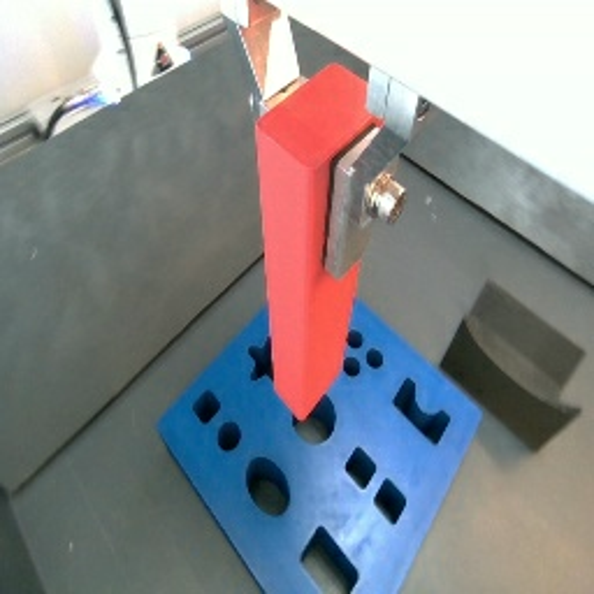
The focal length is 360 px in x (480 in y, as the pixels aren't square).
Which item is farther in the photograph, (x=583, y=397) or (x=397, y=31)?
(x=583, y=397)

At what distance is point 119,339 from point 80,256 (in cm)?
7.9

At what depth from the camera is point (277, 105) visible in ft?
0.41

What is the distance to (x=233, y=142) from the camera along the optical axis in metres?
0.48

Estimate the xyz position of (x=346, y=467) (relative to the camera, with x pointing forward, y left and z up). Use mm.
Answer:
(352, -55, -122)

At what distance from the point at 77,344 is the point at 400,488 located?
343 millimetres

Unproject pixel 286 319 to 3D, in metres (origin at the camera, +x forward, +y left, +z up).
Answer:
(0.171, 0.002, -0.007)

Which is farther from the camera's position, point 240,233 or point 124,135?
point 240,233

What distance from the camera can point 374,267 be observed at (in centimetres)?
51.2

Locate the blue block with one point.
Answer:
[323,442]

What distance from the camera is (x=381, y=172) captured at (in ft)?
0.37

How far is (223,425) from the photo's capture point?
0.35m

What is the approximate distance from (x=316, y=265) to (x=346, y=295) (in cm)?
4.1

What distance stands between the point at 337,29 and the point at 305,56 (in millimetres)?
509

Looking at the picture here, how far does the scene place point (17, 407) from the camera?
35.6cm

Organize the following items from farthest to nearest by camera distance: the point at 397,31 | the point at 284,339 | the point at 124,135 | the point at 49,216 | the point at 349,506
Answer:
the point at 124,135, the point at 49,216, the point at 349,506, the point at 284,339, the point at 397,31

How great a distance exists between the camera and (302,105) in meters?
0.12

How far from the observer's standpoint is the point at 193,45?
80.6 cm
